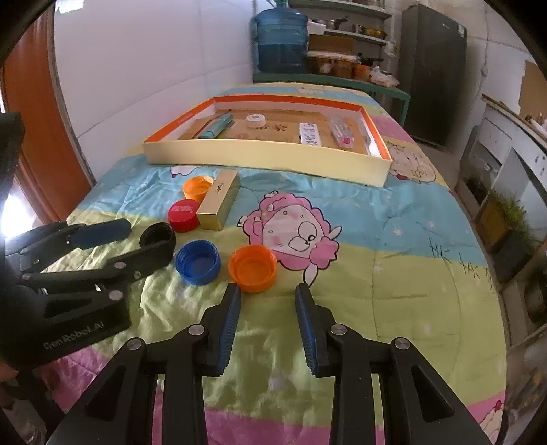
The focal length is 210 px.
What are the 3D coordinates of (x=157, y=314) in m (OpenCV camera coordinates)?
(-0.075, 0.059, 0.113)

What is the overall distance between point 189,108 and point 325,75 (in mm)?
777

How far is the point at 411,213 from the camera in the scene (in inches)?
6.97

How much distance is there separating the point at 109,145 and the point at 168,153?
0.15 metres

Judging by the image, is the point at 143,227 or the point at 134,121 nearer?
the point at 143,227

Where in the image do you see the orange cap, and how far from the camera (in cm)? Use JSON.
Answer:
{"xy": [253, 268], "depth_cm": 13.5}

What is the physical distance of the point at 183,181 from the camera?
0.21 m

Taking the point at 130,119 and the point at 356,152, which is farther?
the point at 130,119

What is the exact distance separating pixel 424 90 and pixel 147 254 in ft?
7.38

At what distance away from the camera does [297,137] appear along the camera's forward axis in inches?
10.78

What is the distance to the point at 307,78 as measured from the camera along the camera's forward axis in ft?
2.81

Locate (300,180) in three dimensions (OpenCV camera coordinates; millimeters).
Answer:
(26, -41, 203)

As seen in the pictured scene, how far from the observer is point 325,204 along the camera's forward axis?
0.18 m

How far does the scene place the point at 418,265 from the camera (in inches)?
5.37

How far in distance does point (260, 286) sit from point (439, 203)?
8.61 inches

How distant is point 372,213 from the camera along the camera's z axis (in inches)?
6.90

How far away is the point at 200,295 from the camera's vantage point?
0.408 feet

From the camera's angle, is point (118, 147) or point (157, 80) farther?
point (157, 80)
